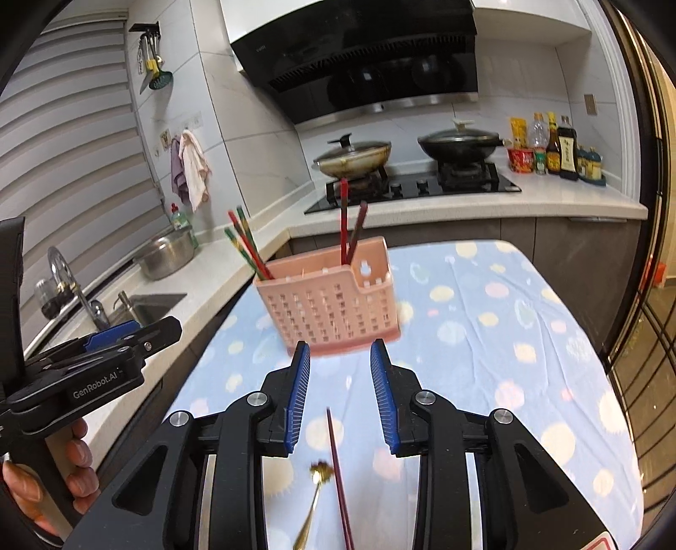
**As the camera sees it, how much left or right, up or down, and forward or back does the pink perforated utensil holder located at (322,302) need to travel to get to the dark red chopstick located at (343,237)?**
2.8 cm to the right, 8.1 cm up and 3.3 cm back.

**For the gold spoon located at (322,472) to reach the pink perforated utensil holder located at (322,302), which depth direction relative to the camera is needed: farther or closer?**
Farther.

**Is the gripper opening of 40 cm too narrow to fit around the pink perforated utensil holder located at (322,302)?**
No.

**To reach the pink perforated utensil holder located at (322,302) in this image, which way should the gold spoon located at (322,472) go vertically?**
Up.

